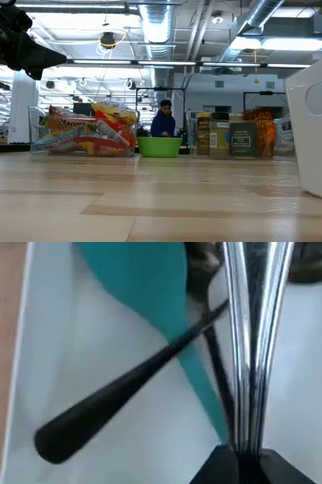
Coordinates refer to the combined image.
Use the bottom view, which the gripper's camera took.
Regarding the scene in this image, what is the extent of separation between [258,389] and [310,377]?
0.11 m

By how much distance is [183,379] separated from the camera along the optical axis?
18.9 centimetres

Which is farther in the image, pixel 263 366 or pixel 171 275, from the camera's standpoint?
pixel 171 275

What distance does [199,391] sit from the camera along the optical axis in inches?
7.05

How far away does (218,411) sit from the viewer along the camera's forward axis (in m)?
0.18

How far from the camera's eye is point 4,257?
0.605 feet

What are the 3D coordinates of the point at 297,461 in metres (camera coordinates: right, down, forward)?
(0.069, 0.050, 0.199)

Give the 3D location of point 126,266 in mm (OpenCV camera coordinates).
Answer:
(-12, -35, 160)

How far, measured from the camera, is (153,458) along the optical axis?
0.20m

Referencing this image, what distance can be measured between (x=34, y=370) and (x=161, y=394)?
0.194 feet

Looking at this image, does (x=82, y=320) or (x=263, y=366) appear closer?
(x=263, y=366)

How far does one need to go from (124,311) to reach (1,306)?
53 millimetres

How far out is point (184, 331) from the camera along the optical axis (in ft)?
0.57

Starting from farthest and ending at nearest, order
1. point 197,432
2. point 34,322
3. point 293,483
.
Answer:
1. point 197,432
2. point 34,322
3. point 293,483

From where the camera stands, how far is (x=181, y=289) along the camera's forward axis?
167mm

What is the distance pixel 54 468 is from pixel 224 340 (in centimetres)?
10.0

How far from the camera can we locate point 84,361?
0.19m
